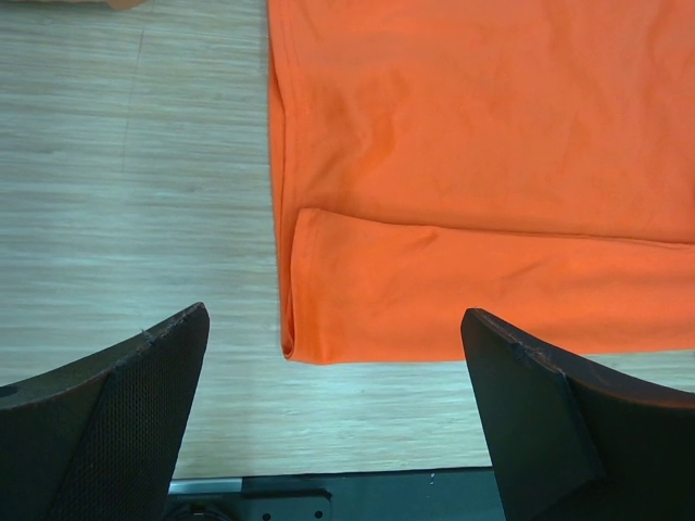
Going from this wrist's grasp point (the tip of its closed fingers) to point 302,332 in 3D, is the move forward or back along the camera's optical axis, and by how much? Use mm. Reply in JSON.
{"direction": "forward", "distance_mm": 171}

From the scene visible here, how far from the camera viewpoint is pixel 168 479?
11.4 cm

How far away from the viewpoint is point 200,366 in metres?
0.141

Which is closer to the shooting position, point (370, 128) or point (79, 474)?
point (79, 474)

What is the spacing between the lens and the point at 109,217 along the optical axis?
306 mm

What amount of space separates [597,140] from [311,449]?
347 mm

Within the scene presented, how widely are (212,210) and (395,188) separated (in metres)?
0.141

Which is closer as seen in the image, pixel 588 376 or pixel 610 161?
pixel 588 376

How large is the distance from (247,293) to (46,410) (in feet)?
0.850

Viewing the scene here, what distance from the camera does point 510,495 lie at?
0.108m

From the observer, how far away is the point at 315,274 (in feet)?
1.065

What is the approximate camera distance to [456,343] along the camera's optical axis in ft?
1.140

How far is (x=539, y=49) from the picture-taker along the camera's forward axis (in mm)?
344

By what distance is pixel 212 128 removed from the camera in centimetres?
31.3

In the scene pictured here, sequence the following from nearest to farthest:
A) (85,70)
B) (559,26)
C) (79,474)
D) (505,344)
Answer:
1. (79,474)
2. (505,344)
3. (85,70)
4. (559,26)

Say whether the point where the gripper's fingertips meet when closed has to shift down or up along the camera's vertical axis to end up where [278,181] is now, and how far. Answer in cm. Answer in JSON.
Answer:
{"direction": "up", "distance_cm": 7.9}

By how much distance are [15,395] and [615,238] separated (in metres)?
0.408

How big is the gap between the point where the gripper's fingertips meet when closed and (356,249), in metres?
0.183

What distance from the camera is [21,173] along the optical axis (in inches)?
11.66

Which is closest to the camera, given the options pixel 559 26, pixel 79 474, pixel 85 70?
pixel 79 474

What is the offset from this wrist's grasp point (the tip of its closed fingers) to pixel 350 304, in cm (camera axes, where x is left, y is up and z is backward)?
(-0.5, -1.4, -18.1)

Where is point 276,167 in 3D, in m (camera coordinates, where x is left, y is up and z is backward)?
(0.054, 0.072, -0.320)

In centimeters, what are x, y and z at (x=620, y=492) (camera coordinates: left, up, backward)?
(-4.5, -3.8, -6.9)

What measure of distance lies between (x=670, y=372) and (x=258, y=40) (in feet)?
1.465

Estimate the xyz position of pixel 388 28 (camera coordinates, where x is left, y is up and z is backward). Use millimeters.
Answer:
(-31, 181, -326)

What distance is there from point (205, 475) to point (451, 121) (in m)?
0.338
